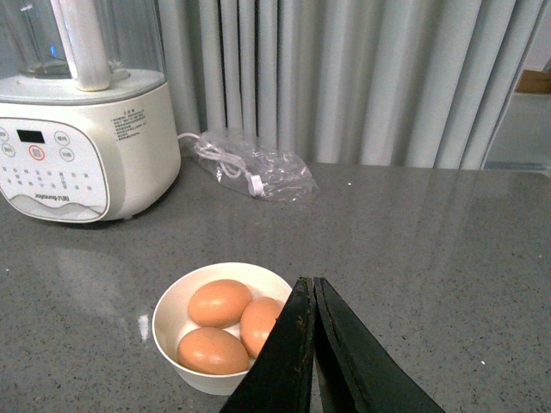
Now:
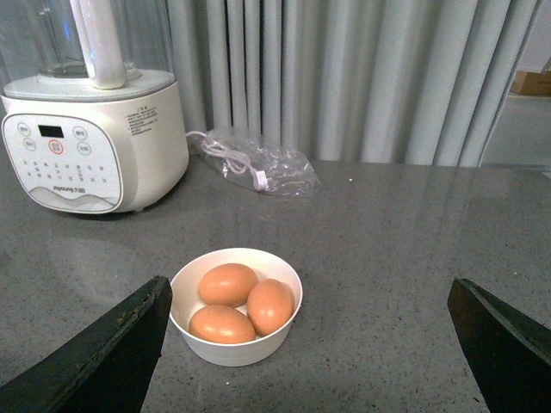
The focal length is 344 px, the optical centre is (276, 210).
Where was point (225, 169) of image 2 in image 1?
[219, 172]
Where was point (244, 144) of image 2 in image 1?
[239, 147]
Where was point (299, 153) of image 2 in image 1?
[295, 156]
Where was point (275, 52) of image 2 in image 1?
[270, 50]
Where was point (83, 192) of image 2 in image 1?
[67, 200]
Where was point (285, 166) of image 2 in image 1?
[281, 170]
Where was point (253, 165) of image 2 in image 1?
[248, 169]
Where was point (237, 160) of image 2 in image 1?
[231, 163]
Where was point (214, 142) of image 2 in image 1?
[208, 144]
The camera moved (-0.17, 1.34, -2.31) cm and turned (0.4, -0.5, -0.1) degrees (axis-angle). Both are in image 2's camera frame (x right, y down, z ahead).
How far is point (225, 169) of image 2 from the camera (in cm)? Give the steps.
Match in image 1: (219, 172)
Lens distortion: small
Corrected for the turn = (219, 172) rotated by (-0.4, 0.5, 0.1) degrees = (222, 174)
Disparity in y = 174 − 169 = 5 px, too small to triangulate
Depth by eye ≈ 61.8 cm
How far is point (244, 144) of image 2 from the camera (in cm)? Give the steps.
Match in image 1: (239, 147)
Lens distortion: small
Corrected for the turn = (239, 147) rotated by (-0.4, 0.5, 0.1) degrees = (242, 149)
Disparity in y = 149 − 144 = 5 px, too small to triangulate
Depth by eye ≈ 63.2 cm
